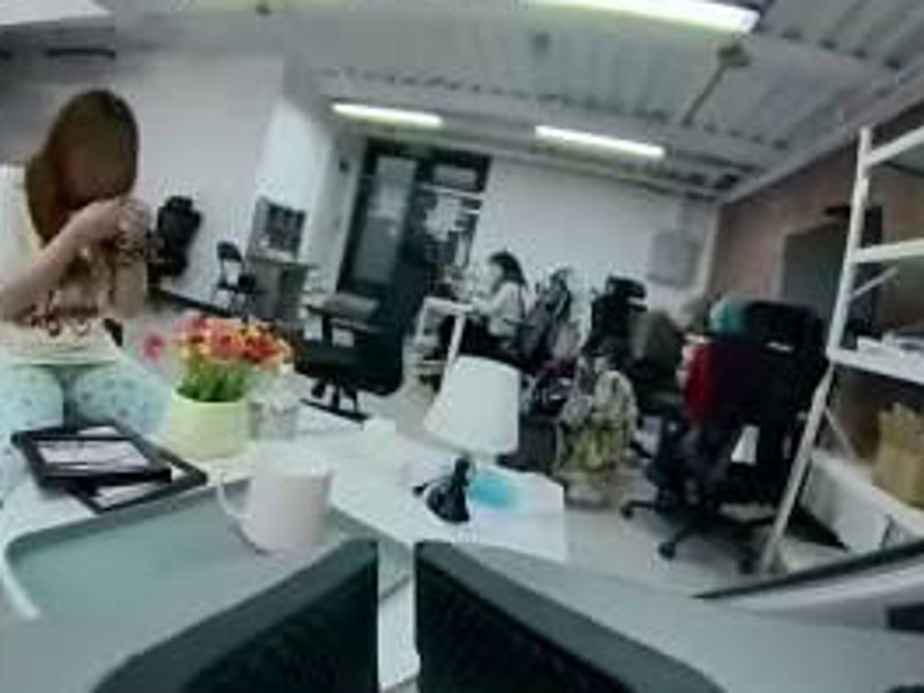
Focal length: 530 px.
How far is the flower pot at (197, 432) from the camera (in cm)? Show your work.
True size ≈ 11.2 cm
Opposite edges: (163, 427), (247, 432)
Size in pixels = √((247 − 163)² + (432 − 427)²) = 84 px
Distance from the camera = focal length × true size / size in pixels = 530 × 11.2 / 84 = 70.7 cm
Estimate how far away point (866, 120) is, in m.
2.703
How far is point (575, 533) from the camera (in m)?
2.119
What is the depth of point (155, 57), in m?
5.189
